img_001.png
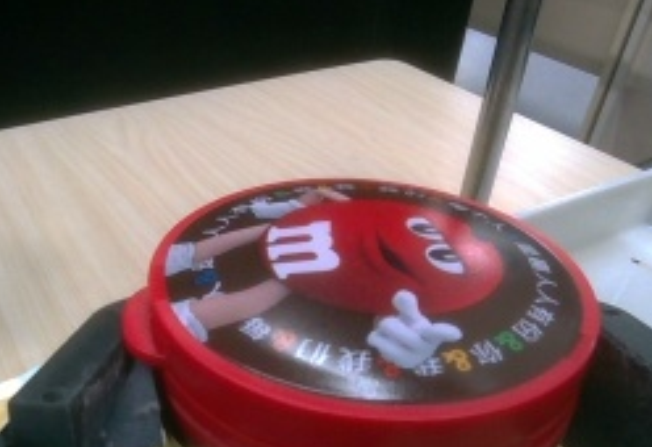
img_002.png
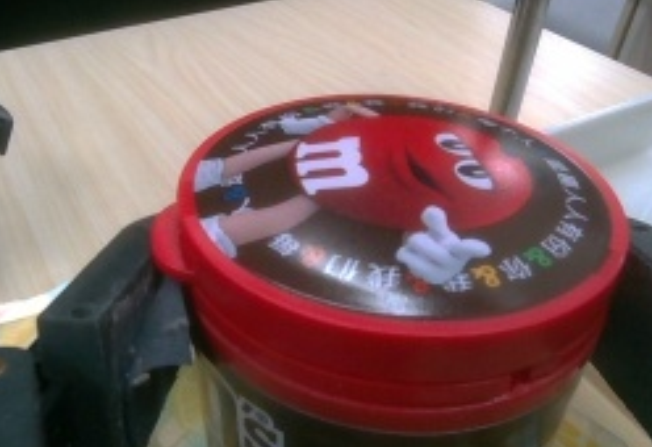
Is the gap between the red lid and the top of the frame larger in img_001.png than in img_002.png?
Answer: yes
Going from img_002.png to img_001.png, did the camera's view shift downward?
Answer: no
